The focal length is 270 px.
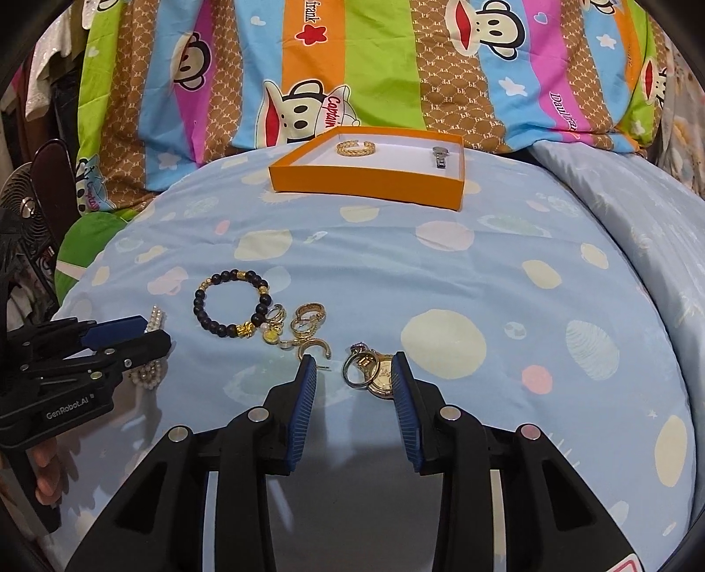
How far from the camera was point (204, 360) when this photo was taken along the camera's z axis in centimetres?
14.6

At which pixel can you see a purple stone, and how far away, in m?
(359,348), 0.144 m

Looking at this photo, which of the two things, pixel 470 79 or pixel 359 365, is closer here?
pixel 359 365

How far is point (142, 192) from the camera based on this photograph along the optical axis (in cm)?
48.2

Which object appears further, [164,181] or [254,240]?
[164,181]

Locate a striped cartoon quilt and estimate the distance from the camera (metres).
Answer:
(378, 66), 0.395 metres

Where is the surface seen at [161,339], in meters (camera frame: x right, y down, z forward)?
(-0.120, 0.027, 0.138)

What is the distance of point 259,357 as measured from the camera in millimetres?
146

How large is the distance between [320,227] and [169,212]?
0.247 m

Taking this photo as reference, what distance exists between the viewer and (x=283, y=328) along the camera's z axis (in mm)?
159

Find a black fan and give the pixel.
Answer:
(22, 211)

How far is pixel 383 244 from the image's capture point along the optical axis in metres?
0.204

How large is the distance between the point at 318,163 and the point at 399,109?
233mm

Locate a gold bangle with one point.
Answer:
(354, 147)

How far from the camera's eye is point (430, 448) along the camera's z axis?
6.6cm

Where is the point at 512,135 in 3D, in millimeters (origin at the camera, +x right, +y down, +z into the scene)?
(275, -280, 354)

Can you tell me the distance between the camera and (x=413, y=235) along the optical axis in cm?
21.1

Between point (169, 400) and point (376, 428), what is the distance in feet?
0.396

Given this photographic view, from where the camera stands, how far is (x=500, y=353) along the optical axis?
13.3cm

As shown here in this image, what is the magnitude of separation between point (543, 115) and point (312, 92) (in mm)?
473

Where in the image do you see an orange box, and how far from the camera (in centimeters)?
(366, 187), 25.2 centimeters

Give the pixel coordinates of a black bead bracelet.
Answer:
(198, 308)

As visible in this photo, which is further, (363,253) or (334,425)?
(363,253)
